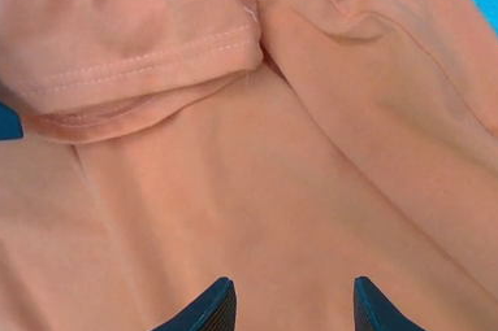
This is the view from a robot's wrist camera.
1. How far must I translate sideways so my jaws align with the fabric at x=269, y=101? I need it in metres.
It's 0.013 m left.
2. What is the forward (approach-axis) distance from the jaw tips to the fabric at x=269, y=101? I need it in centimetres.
Roughly 11.8 cm ahead of the tips.
